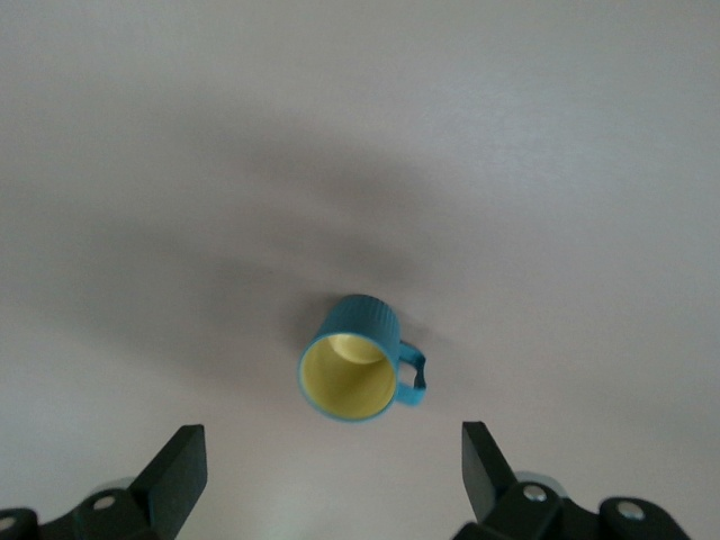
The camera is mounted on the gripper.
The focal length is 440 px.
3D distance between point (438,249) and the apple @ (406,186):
No apple in this image
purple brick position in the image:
Purple brick not visible
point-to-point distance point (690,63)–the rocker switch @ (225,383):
No rocker switch in this image
